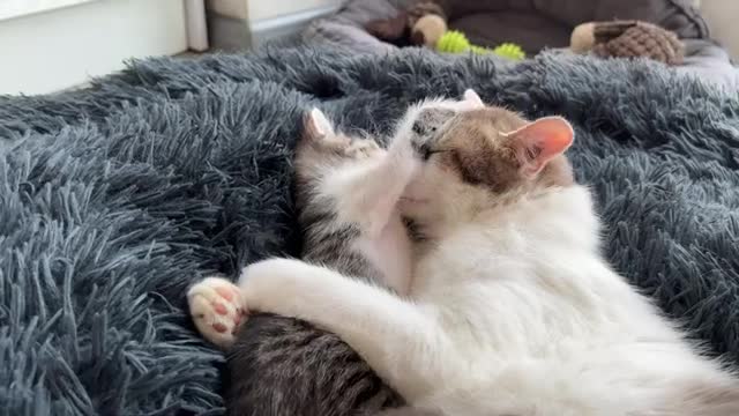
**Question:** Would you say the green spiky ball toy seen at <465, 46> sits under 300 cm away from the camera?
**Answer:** yep

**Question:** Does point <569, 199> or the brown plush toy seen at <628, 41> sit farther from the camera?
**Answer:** brown plush toy seen at <628, 41>

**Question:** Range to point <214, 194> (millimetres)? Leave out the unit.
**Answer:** 971

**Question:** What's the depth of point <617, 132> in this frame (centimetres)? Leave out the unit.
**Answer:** 120.6

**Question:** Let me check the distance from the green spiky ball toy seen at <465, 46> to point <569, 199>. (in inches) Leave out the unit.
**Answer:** 28.4

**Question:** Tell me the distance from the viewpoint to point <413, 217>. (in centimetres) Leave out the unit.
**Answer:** 97.4

